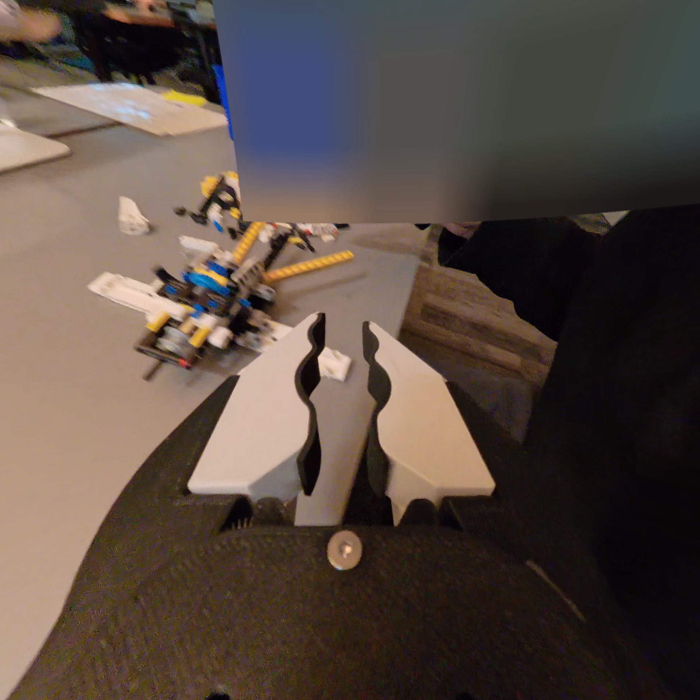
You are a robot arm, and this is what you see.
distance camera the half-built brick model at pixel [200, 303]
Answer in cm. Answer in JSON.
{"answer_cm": 20.5}

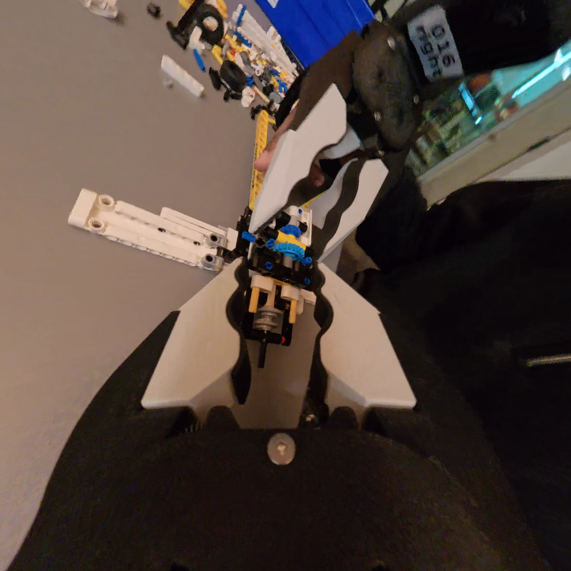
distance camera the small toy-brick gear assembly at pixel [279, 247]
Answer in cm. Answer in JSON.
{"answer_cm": 15.4}

